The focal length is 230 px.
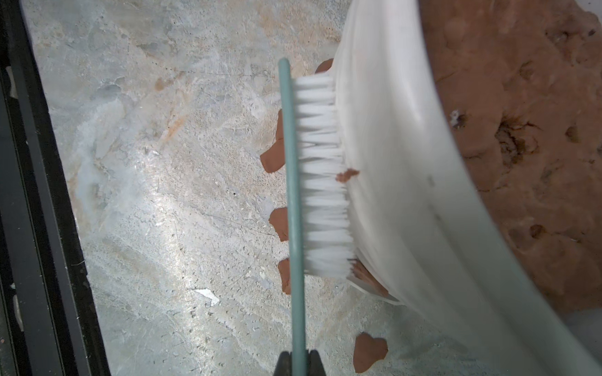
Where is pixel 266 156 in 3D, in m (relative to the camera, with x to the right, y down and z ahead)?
(-0.031, -0.026, 0.203)

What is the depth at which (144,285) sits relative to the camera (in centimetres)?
19.1

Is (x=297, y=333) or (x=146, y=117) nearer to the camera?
(x=297, y=333)

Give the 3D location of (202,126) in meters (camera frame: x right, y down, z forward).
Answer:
(-0.086, -0.050, 0.200)

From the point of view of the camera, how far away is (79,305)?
186mm

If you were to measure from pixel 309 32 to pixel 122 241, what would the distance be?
23.8 centimetres

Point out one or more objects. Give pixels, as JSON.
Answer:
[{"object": "black frame rail", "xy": [13, 197]}, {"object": "teal brush", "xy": [320, 175]}]

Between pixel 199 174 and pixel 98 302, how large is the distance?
5.13 inches

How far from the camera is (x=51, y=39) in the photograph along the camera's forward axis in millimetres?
192

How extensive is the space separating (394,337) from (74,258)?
286 millimetres

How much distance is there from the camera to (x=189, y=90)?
7.92 inches

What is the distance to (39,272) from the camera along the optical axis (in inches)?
7.13

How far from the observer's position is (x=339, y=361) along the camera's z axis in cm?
21.0

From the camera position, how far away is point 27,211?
182mm

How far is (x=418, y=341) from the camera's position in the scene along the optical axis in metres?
0.218

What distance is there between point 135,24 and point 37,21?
8.2cm

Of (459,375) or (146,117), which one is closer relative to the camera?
(146,117)

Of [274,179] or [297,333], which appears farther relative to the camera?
[274,179]
